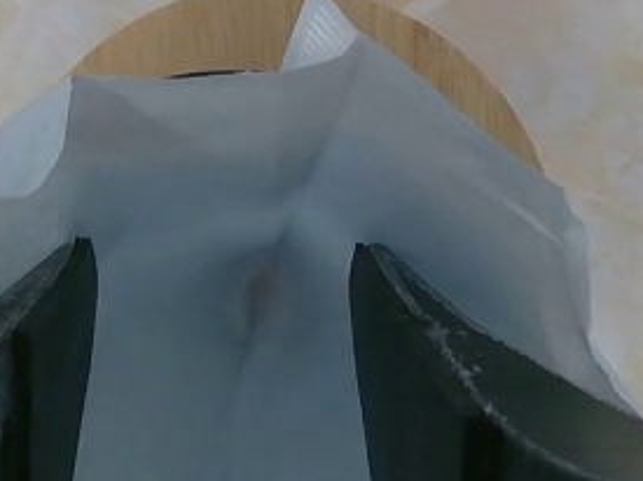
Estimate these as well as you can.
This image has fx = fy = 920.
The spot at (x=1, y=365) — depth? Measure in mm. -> 93 mm.
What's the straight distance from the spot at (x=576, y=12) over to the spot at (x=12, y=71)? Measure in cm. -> 20.6 cm.
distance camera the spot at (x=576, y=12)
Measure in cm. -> 33.1 cm.
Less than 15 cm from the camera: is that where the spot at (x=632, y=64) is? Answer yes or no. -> No.
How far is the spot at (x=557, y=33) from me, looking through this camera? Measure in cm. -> 33.1 cm.
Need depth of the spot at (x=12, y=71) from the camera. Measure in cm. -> 32.6 cm.
